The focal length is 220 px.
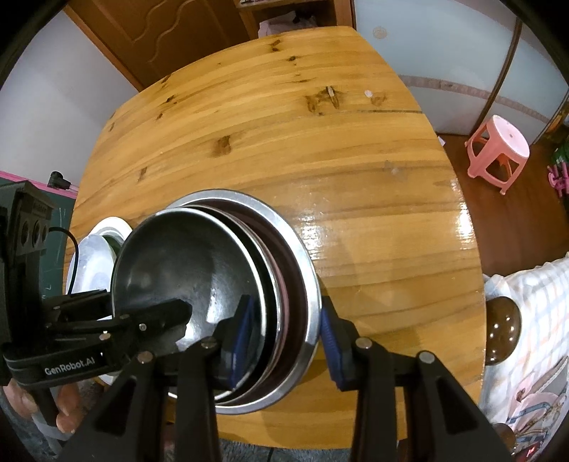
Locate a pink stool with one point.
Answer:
[498, 149]

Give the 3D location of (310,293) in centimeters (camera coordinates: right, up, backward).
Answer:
(1.3, -2.6, -11.1)

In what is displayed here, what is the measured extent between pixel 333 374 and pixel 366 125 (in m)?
0.222

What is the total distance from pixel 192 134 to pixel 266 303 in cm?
25.7

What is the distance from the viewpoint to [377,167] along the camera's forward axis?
0.178 m

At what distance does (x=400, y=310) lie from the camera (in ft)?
0.479

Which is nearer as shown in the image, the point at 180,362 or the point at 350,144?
the point at 180,362

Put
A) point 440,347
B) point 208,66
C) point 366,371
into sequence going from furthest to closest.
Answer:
point 208,66 → point 440,347 → point 366,371

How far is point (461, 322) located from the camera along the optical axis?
0.422 feet

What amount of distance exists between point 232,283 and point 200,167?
0.163 m

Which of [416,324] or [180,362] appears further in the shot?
[416,324]

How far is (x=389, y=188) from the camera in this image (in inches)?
6.73

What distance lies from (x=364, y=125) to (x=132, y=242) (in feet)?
0.773

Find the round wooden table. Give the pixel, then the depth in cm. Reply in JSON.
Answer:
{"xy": [320, 141], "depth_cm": 19.8}

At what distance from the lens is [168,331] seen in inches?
4.99

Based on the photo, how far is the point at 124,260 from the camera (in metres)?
0.125

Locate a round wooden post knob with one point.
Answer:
(501, 330)

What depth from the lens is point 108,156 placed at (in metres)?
0.312

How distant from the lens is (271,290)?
10.4cm

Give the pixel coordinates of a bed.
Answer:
(533, 302)

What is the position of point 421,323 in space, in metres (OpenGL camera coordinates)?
(0.106, -0.062, -0.139)
